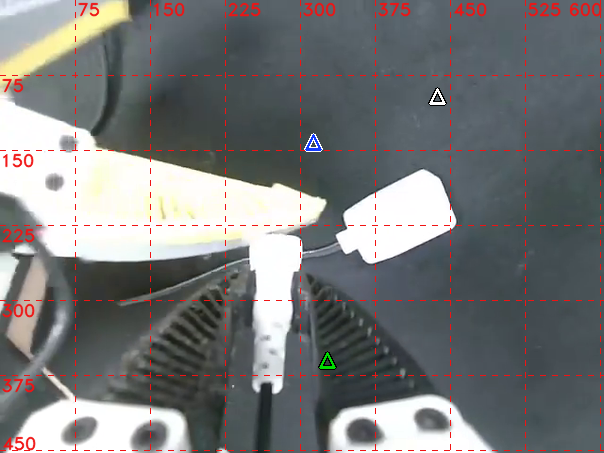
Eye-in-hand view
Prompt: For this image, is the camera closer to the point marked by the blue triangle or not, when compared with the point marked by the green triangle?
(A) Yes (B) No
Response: B

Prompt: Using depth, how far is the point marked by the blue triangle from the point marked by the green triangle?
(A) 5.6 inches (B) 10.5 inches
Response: A

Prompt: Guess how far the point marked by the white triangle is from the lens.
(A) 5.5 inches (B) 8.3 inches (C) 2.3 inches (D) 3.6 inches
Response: B

